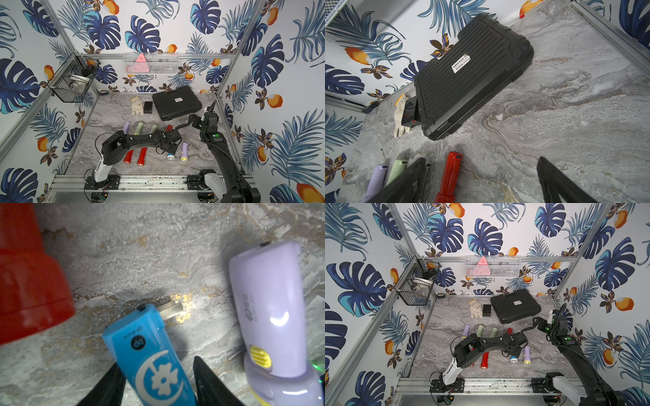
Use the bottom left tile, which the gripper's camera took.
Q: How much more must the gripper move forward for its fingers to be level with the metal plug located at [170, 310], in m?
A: 0.012 metres
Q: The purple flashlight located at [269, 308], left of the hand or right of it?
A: Right
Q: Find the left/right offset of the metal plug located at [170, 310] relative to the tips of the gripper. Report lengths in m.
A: 0.007 metres right
